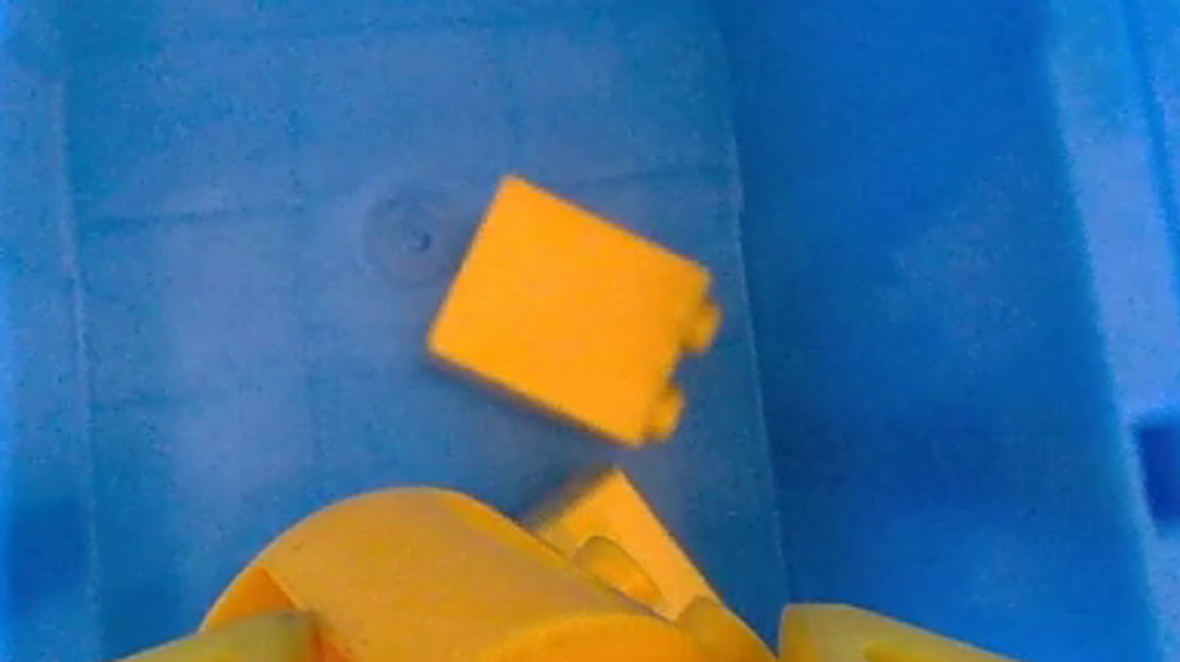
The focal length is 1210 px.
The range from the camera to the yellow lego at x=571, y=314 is 19.5 cm.
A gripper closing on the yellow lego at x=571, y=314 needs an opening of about 3.7 cm.
